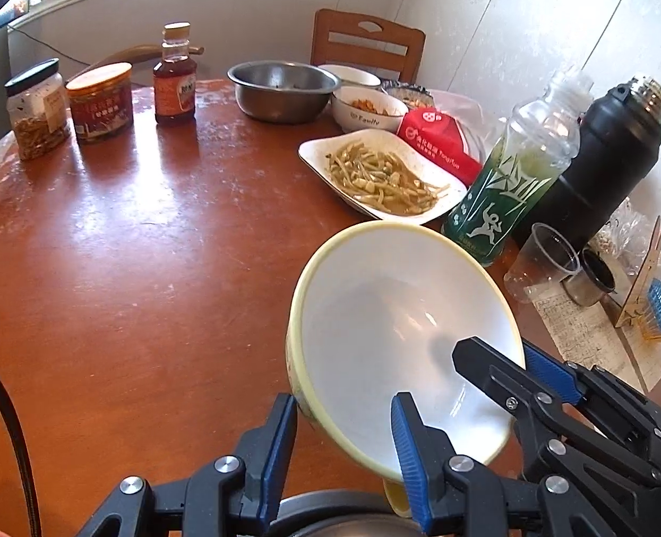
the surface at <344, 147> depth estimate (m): 0.383
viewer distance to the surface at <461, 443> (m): 0.119
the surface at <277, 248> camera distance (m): 0.286
